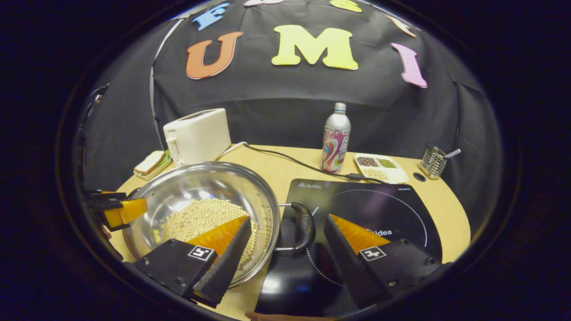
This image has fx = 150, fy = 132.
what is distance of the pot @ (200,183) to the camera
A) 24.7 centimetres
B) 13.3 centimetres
A) 24.7 centimetres
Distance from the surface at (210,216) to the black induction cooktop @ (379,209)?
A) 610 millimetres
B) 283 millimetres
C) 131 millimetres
B) 283 millimetres
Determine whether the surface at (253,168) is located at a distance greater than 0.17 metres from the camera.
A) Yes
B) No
A) Yes
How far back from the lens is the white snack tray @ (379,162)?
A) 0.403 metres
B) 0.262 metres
A) 0.403 metres
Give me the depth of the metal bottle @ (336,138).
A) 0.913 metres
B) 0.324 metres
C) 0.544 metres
B) 0.324 metres
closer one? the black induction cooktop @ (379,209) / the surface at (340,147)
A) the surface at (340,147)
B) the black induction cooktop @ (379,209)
B) the black induction cooktop @ (379,209)
